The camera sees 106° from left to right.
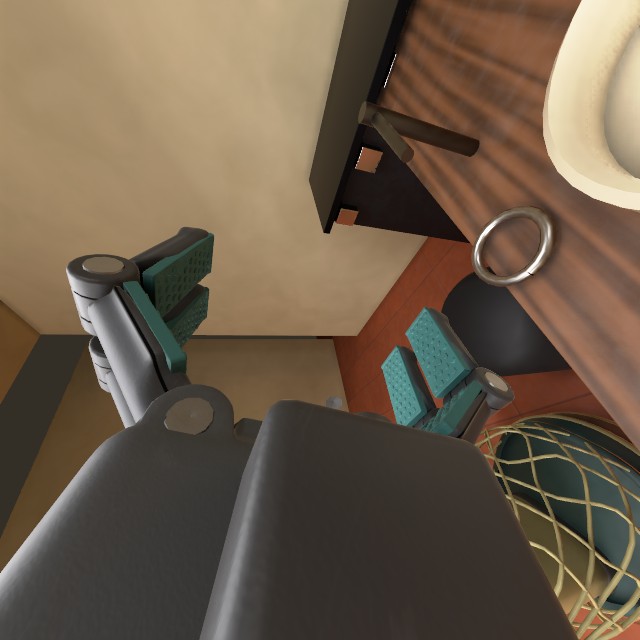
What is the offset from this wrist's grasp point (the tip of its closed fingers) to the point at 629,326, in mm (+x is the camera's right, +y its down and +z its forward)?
(326, 12, 114)

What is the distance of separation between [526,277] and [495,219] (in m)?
0.105

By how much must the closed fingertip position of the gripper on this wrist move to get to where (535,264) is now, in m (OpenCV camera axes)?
(0.290, -0.069, 0.183)

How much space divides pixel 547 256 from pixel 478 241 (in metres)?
0.104

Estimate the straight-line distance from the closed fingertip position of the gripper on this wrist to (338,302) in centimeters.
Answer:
215.7

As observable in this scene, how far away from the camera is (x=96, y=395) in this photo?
2.420 metres

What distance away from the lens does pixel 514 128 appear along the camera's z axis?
362mm

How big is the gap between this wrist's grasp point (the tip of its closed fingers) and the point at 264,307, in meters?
2.088

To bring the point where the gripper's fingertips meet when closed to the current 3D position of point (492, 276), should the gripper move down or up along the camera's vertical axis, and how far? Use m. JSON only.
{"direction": "up", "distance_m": 0.063}

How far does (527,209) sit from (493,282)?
104 millimetres

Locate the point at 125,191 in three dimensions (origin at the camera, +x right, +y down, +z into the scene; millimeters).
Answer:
(-994, -657, 1230)

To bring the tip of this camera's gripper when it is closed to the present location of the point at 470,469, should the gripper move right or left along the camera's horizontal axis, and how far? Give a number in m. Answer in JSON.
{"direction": "right", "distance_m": 0.023}

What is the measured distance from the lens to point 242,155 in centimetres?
118.5

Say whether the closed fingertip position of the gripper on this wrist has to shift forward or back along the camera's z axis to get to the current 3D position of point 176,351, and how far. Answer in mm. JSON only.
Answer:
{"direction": "back", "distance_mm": 79}

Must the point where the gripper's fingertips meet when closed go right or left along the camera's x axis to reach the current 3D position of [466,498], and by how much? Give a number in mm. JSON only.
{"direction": "right", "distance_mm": 21}

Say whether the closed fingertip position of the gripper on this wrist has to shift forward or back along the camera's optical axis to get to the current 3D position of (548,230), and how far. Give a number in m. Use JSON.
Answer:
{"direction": "forward", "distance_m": 0.171}

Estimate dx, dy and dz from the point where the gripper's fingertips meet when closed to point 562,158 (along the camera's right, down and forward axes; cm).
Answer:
(23.3, -14.7, 9.1)

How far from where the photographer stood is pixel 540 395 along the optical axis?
110.5cm

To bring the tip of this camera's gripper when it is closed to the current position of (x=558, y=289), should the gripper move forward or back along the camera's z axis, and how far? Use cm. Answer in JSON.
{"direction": "forward", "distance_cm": 17.1}

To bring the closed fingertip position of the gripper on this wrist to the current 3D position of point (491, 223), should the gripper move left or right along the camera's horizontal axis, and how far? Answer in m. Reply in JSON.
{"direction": "right", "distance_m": 0.273}
